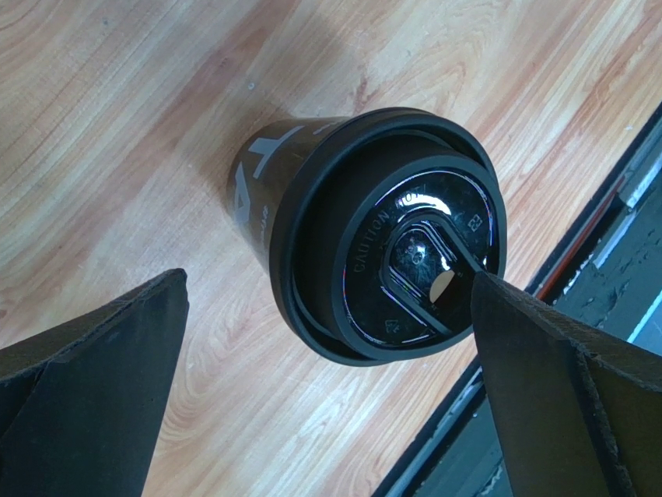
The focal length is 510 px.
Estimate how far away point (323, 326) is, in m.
0.158
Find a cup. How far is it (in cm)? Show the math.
Pixel: (376, 240)
Opposite edges: (354, 117), (383, 364)
Apparent span = √((383 − 354)² + (364 − 117)²) = 249 px
Actual span ≈ 7.9 cm
Depth = focal length × actual span ÷ apparent span = 510 × 7.9 ÷ 249 = 16.2 cm
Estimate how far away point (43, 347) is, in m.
0.088
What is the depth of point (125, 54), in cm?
20.5
